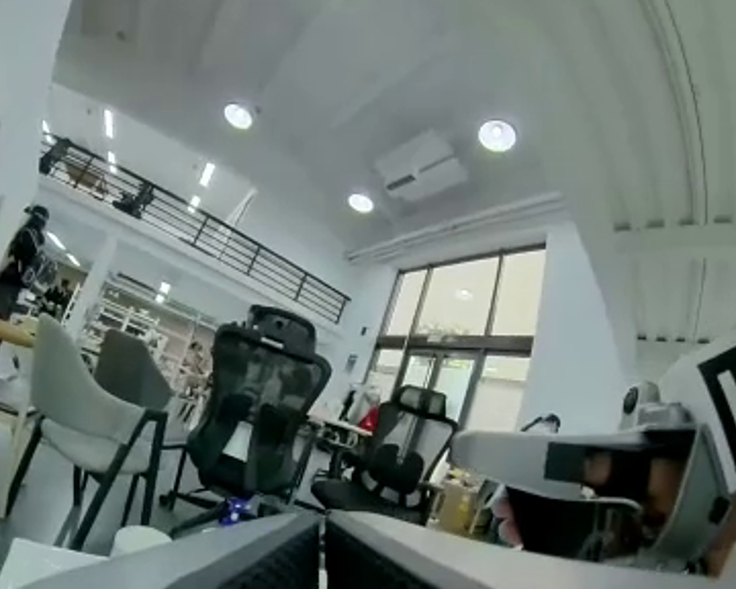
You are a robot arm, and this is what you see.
more distant: the spot at (358, 138) or the spot at (401, 430) - The spot at (358, 138).
the spot at (501, 424) z-depth - 13 ft.
lens-to-spot at (182, 305) distance - 19 ft.
the spot at (131, 461) camera distance - 2 ft.
est. distance the spot at (401, 430) to the spot at (501, 424) - 10 ft.
